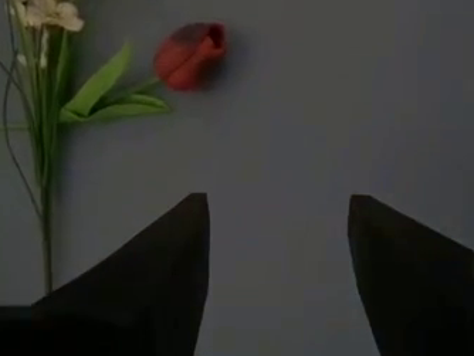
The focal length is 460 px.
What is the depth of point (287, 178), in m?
0.257
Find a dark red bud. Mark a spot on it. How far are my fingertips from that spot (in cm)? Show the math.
Where the fingertips would meet: at (284, 212), depth ≈ 10.9 cm
Dark red bud: at (190, 56), depth ≈ 25.7 cm
Forward = object depth - fingertip depth = 25.7 - 10.9 = 14.8 cm
Right of the fingertips ≈ -3.8 cm
Down from the fingertips ≈ -6.2 cm
Distance = √(forward² + right² + down²) = √(14.8² + (-3.8)² + (-6.2)²) = 16.5 cm
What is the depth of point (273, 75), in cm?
26.5
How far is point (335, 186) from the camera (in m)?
0.244
